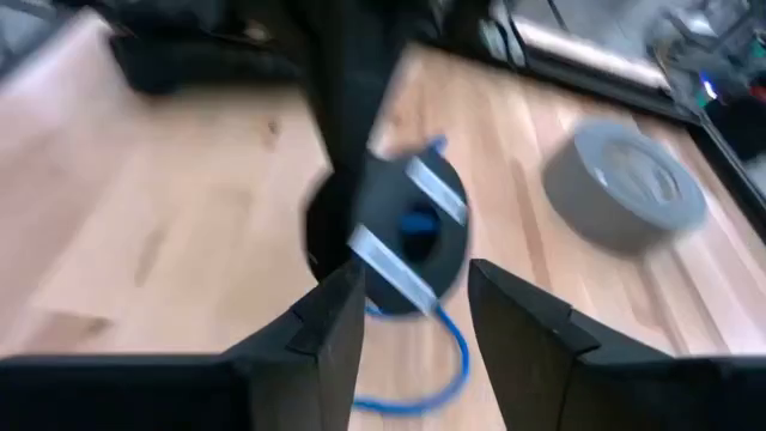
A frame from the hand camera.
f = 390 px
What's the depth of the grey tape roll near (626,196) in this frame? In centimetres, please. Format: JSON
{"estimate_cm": 31.8}
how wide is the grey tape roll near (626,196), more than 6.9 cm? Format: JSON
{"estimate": true}
